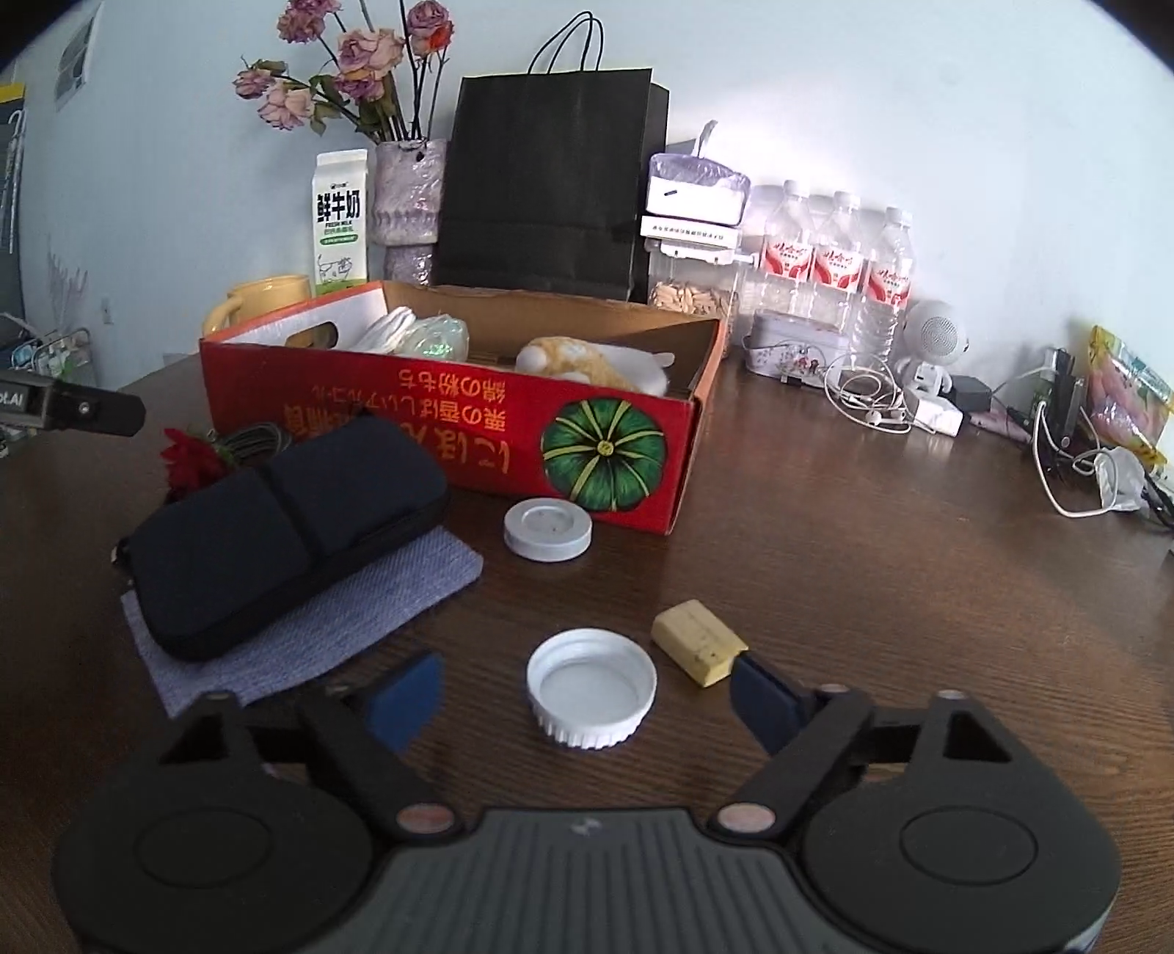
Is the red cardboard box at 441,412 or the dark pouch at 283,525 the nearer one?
dark pouch
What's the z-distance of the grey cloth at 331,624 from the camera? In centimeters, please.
18.8
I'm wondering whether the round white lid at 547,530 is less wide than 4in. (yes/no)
yes
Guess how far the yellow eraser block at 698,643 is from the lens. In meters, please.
0.193
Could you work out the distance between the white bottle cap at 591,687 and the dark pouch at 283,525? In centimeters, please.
12.7
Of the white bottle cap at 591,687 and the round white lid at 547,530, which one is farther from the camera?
round white lid
